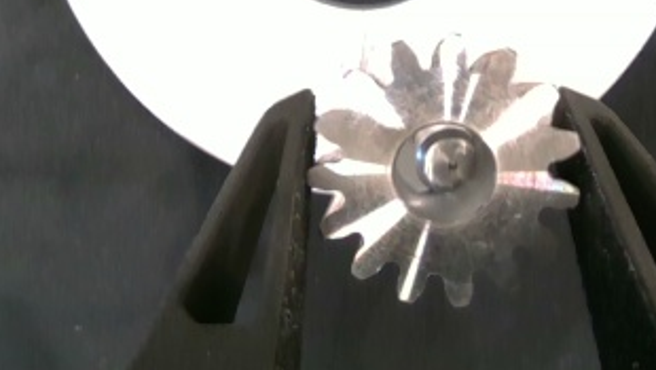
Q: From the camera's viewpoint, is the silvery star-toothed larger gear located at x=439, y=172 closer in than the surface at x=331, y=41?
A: yes
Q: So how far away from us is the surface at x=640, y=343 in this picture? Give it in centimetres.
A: 8.0 cm
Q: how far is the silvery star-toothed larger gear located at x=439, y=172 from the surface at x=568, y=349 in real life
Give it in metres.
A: 0.102 m
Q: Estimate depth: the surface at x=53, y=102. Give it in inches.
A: 6.7 in
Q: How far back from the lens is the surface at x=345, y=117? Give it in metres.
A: 0.105 m
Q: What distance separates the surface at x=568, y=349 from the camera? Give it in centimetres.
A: 18.1 cm
